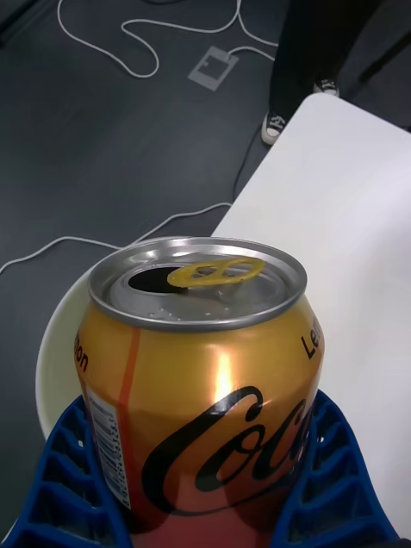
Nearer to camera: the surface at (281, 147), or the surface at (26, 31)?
surface at (281, 147)
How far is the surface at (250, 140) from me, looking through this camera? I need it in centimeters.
145
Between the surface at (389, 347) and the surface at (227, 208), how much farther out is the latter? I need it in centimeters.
88
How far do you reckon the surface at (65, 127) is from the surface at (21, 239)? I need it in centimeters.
56
